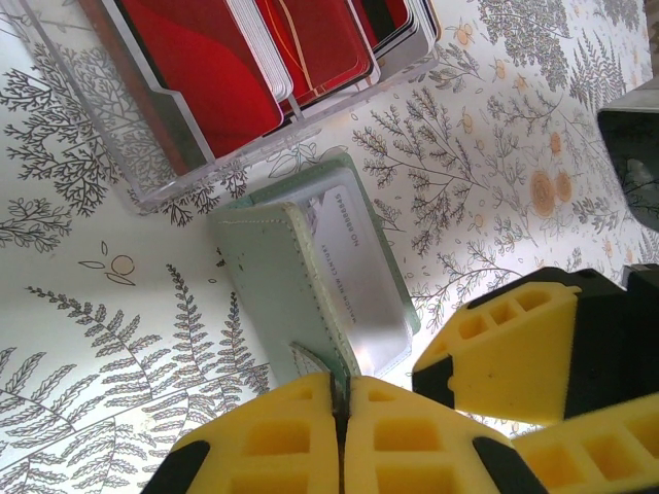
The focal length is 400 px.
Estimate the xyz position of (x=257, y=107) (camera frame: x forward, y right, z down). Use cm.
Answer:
(12.1, -2.3, -4.3)

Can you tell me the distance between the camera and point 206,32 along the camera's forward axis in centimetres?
11.6

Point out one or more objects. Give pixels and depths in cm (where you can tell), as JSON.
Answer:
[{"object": "clear tray", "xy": [154, 180]}, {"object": "grey-green card holder", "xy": [270, 270], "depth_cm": 12.6}]

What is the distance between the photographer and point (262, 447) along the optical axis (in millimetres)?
70

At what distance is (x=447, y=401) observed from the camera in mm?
146

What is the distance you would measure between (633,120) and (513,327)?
0.071 m

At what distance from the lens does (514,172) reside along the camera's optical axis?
1.007 feet

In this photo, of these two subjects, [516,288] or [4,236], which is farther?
[516,288]

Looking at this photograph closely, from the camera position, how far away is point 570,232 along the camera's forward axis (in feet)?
1.173

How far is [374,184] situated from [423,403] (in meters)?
0.159

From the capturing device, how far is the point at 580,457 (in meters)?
0.090

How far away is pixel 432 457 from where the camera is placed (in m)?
0.057

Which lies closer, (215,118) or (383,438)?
(383,438)

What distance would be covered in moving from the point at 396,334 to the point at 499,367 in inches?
2.55

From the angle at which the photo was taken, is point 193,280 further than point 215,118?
Yes

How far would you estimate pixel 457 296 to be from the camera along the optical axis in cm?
25.5

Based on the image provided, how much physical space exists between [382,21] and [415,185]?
12.2cm

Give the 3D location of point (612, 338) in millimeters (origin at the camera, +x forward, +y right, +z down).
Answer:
(139, 98, 32)
